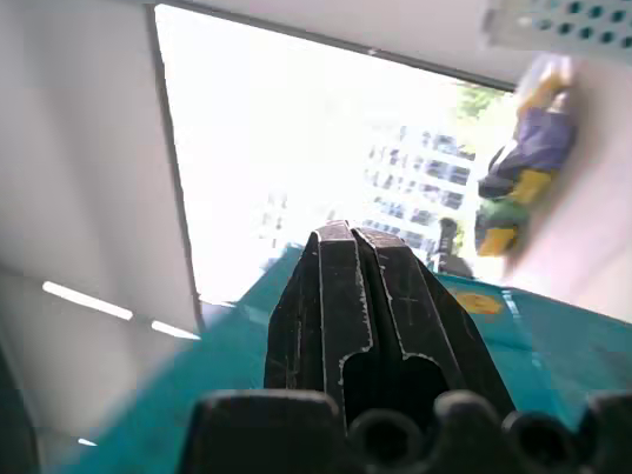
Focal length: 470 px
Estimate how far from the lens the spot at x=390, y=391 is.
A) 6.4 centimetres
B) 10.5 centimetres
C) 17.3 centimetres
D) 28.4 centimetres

A)

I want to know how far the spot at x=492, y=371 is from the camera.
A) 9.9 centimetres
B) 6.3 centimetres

B)

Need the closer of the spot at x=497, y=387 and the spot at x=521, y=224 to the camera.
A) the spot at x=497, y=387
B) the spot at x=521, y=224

A)

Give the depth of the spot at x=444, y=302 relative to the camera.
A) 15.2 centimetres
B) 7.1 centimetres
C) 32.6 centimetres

B)

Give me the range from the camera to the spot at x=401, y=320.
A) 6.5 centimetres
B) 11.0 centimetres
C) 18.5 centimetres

A)

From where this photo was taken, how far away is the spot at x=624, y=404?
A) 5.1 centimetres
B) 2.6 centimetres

A)

